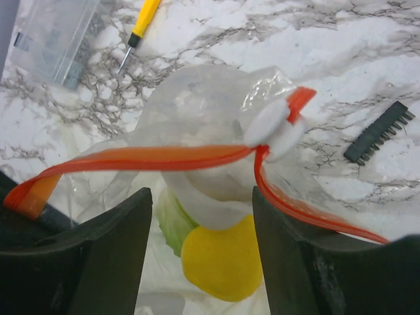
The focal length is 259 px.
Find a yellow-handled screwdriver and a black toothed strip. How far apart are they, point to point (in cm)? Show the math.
Yellow-handled screwdriver: pixel (141, 22), depth ~ 39.1 cm
Black toothed strip: pixel (380, 131), depth ~ 27.0 cm
Difference in the image plane ~ 33.8 cm
Depth difference = 39.1 - 27.0 = 12.1 cm
Straight-line distance = sqrt(difference in the image plane**2 + depth difference**2) = sqrt(33.8**2 + 12.1**2) = 35.9 cm
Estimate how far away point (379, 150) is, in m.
0.275
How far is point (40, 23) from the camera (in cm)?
45.1
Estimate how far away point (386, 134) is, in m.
0.272
